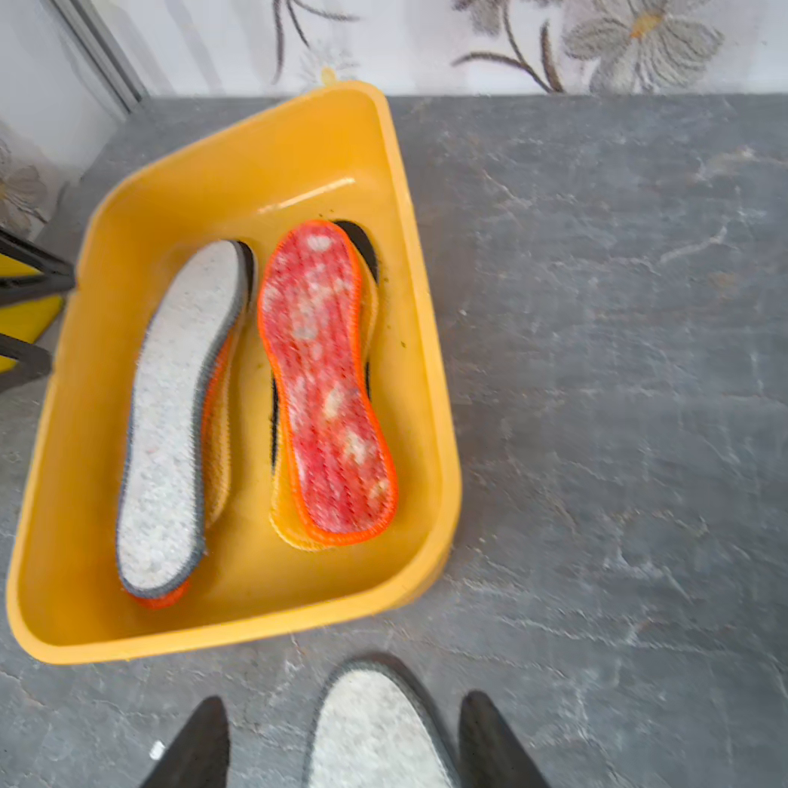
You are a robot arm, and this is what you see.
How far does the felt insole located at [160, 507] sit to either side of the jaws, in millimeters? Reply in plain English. Looks like 105 millimetres to the left.
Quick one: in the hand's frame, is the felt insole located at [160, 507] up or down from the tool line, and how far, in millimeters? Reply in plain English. You'd move 80 millimetres down.
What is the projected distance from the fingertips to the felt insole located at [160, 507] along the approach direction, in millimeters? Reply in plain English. 190 millimetres more.
